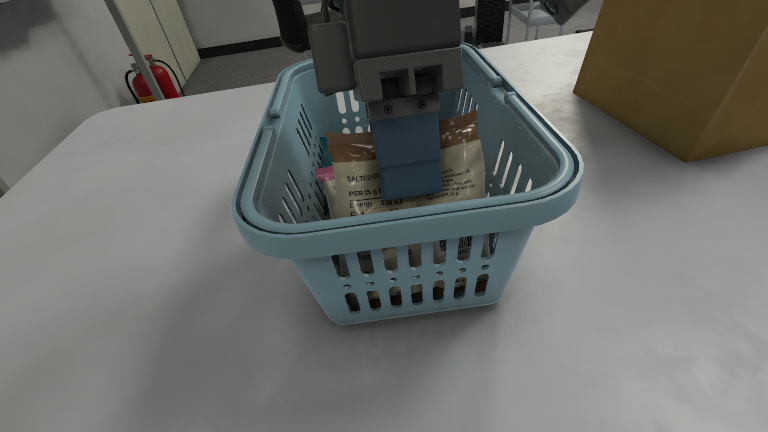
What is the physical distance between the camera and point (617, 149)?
0.41 meters

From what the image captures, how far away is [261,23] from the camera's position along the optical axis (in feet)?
11.81

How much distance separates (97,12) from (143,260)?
8.354ft

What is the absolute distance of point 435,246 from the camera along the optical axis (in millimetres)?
241

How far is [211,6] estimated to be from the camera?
11.329ft

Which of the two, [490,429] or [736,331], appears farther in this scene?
[736,331]

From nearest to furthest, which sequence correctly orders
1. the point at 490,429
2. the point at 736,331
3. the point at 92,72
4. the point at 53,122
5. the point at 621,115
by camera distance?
the point at 490,429 → the point at 736,331 → the point at 621,115 → the point at 53,122 → the point at 92,72

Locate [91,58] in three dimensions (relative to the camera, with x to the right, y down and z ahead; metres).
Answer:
(-1.545, -0.832, 1.983)

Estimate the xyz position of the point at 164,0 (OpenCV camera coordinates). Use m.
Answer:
(-1.801, -1.768, 3.082)

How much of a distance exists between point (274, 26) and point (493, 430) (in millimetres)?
4095

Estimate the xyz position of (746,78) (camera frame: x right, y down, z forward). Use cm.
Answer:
(32.7, -12.4, 33.8)

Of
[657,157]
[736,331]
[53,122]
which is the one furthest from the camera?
[53,122]

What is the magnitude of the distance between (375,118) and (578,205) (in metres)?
0.23

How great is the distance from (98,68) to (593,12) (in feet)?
12.89

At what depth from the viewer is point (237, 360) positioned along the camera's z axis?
0.26 metres

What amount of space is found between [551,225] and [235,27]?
4040mm

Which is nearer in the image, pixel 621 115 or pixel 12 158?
pixel 621 115

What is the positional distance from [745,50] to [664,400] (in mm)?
302

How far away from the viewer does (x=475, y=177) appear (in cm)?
24.5

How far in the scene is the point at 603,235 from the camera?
31.6 cm

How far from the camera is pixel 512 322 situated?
0.860 ft

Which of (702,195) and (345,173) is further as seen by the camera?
(702,195)

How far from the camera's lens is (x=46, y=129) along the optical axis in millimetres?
1582
